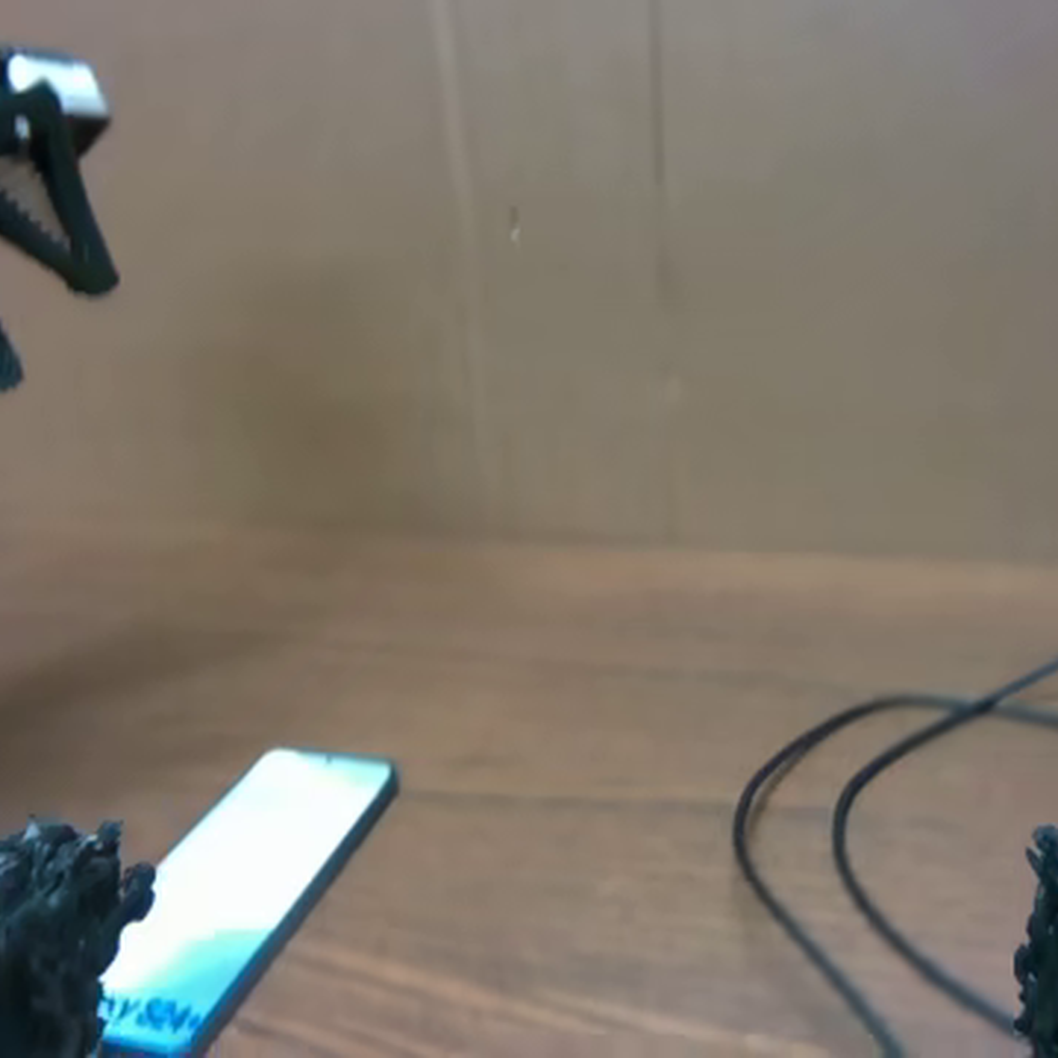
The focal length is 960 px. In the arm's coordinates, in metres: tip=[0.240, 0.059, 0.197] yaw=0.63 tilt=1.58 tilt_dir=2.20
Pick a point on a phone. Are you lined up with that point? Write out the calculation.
Phone: at (248, 871)
Spot straight below the gripper: below the picture
Gap right in the picture: about -0.157 m
Gap up in the picture: about 0.228 m
Picture right, in the arm's axes = (cos(yaw), sin(yaw)) = (cos(0.63), sin(0.63)) = (0.808, 0.589)
Picture up, in the arm's axes = (-sin(yaw), cos(yaw)) = (-0.589, 0.808)
Move = gap right * picture right + gap up * picture up = -0.157 * (0.808, 0.589) + 0.228 * (-0.589, 0.808) = (-0.261, 0.092) m
New position = tip + move = (0.240, 0.059) + (-0.261, 0.092) = (-0.021, 0.151) m
Distance to move = sqrt((-0.261)^2 + 0.092^2) = 0.277 m
Lined up (within 0.02 m)? 0.277 >= 0.02, so no
